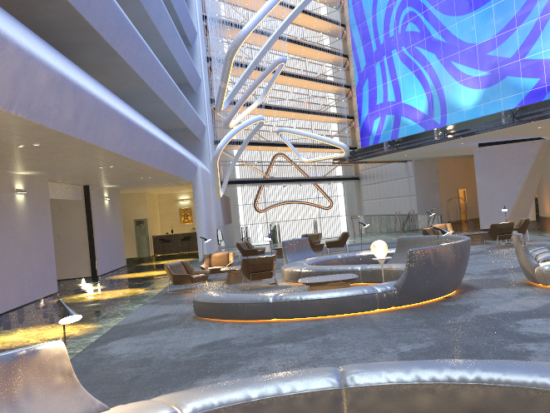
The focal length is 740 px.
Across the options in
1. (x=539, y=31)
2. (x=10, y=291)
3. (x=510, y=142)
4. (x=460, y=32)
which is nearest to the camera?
(x=10, y=291)

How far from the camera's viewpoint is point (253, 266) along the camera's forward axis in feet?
58.4

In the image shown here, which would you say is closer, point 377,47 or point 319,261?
point 319,261

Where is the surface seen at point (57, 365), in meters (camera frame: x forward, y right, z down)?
(5.76, -1.67, 1.22)

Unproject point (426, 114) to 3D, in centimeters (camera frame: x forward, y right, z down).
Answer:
(3557, 736, -447)

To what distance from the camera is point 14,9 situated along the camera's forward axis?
16281 millimetres

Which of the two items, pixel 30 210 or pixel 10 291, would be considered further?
pixel 30 210

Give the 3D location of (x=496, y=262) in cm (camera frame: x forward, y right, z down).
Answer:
(1852, 562, 143)

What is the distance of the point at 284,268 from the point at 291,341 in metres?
8.32

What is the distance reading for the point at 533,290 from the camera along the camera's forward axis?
1299cm

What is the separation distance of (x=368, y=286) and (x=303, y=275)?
17.0 ft

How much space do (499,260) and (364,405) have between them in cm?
1403

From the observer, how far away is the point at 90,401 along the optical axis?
584 centimetres

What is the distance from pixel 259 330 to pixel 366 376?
18.3ft

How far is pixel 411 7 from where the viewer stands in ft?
118

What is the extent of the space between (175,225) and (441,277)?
33212 millimetres

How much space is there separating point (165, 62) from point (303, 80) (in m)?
22.6

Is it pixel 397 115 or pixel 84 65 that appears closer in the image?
pixel 84 65

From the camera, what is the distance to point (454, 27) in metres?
32.6

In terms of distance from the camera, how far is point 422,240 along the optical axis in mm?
16067

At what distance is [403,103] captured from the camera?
1481 inches

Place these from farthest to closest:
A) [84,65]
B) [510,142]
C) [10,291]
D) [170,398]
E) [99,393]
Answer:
[510,142], [84,65], [10,291], [99,393], [170,398]

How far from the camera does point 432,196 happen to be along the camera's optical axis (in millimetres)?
47597
